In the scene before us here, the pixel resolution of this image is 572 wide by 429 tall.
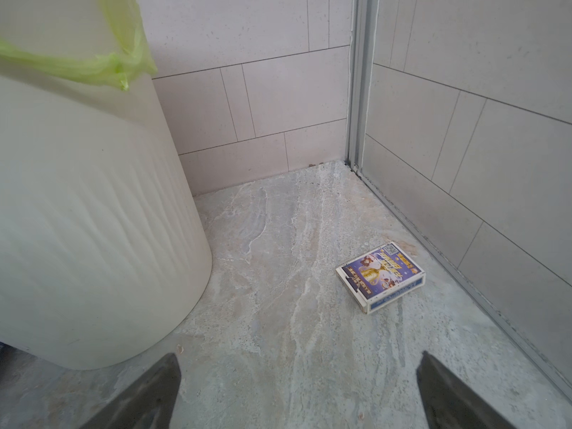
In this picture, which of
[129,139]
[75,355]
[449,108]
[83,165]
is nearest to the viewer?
[83,165]

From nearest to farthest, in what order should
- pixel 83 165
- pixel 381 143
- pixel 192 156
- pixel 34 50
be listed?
pixel 34 50 → pixel 83 165 → pixel 381 143 → pixel 192 156

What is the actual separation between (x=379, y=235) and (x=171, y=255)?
0.29m

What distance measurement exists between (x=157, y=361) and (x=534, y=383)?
385mm

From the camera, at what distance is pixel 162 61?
408 mm

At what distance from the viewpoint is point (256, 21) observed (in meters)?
0.42

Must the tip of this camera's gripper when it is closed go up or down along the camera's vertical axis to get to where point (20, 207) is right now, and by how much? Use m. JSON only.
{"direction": "up", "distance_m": 0.059}

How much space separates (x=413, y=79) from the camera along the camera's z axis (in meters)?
0.31

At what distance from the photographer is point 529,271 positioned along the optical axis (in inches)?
8.81

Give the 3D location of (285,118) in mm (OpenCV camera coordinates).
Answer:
(-1, -181, 500)

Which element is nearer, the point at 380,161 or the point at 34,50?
the point at 34,50

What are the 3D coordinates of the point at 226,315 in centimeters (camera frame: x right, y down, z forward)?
(-7.4, 11.8, 30.0)

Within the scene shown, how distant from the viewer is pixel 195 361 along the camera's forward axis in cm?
26.3

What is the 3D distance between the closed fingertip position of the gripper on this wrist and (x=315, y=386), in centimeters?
17.1

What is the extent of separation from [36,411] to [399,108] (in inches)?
21.35

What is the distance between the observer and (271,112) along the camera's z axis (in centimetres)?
48.8

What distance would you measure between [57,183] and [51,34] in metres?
0.08

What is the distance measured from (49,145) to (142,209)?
0.249 feet

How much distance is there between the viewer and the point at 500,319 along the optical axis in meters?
0.26

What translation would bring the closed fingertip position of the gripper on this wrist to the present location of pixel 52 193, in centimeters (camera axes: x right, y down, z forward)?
(-15.2, -6.7, 6.7)

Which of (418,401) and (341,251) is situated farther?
(341,251)

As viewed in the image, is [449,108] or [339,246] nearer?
[449,108]

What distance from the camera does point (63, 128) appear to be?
0.15 metres

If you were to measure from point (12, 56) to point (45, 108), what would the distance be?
0.03 meters

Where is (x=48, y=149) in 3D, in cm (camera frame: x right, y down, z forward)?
(-14.0, -3.6, 15.1)

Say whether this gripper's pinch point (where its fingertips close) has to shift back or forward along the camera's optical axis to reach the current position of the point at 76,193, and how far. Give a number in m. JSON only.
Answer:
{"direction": "forward", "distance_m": 0.077}

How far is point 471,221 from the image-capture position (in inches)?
10.69
